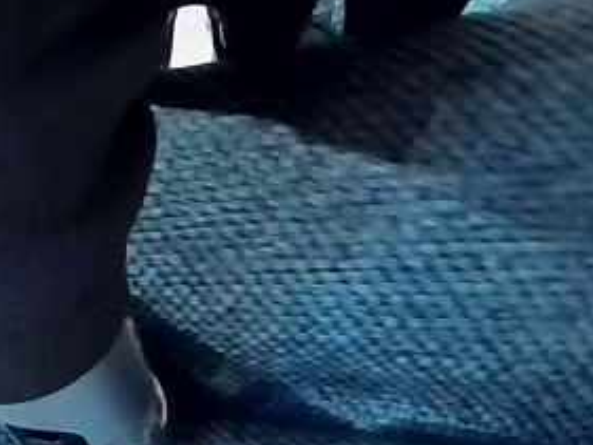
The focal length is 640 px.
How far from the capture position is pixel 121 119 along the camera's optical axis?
0.08 metres

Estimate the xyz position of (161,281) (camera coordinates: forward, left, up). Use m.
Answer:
(0.100, 0.021, -0.009)

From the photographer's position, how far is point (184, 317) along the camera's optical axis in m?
0.10

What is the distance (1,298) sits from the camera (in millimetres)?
75

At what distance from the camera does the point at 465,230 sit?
11.1cm

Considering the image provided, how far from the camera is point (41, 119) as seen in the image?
6.3 centimetres

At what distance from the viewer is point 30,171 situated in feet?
0.21

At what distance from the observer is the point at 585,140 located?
120 millimetres

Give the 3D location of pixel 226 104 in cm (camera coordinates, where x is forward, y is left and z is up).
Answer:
(10.5, 1.1, 1.8)

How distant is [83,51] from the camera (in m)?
0.06

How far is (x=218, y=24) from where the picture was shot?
104mm
